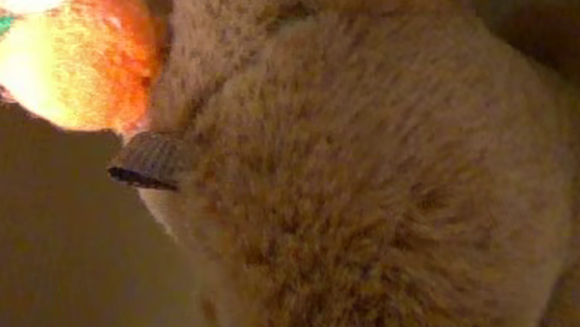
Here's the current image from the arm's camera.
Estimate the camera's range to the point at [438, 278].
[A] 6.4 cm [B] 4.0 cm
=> A
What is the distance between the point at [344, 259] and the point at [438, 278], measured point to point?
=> 1.1 cm
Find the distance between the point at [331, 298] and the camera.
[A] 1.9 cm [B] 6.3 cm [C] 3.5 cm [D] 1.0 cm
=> B
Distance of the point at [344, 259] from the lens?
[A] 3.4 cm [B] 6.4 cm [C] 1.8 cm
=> B
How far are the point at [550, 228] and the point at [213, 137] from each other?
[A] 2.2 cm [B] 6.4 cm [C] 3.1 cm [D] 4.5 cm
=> D
